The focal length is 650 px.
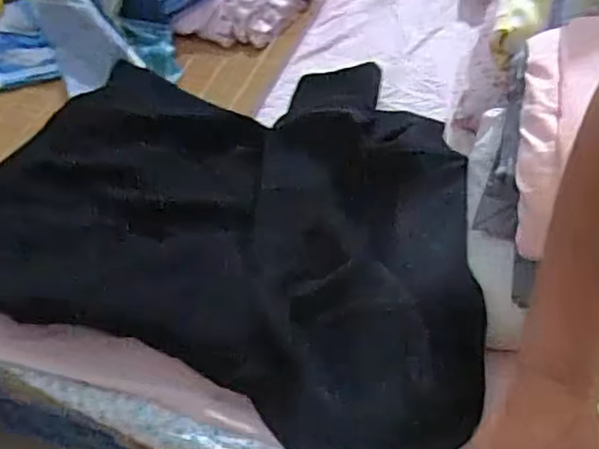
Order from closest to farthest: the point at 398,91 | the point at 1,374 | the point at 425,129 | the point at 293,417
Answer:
the point at 293,417 → the point at 1,374 → the point at 425,129 → the point at 398,91

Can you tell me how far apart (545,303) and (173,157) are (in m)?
0.52

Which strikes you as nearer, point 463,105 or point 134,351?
point 134,351

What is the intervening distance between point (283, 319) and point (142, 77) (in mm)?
445

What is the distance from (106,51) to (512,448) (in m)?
0.77

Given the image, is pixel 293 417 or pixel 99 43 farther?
pixel 99 43

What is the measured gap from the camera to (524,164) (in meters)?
0.55

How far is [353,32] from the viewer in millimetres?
998

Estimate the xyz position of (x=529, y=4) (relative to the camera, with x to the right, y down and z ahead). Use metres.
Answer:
(0.271, -0.258, 0.772)

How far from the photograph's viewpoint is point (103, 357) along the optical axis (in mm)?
677

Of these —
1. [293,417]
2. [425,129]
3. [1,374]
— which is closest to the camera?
[293,417]

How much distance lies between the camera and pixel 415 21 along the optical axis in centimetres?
100.6

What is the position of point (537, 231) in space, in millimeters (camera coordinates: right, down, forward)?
(199, 6, 541)

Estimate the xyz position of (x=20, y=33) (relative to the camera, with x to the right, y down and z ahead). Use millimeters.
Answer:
(-421, -288, 1016)

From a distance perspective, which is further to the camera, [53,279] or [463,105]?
[463,105]

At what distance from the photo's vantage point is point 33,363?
686 mm

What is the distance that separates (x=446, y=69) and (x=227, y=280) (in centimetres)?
46.1

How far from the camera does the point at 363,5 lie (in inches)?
40.69

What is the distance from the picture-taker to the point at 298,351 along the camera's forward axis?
0.65 m

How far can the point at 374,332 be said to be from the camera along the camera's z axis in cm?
63.8

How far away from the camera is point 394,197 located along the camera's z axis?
27.44 inches

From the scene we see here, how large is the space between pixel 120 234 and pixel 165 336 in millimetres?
143

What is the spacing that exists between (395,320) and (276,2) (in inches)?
22.03
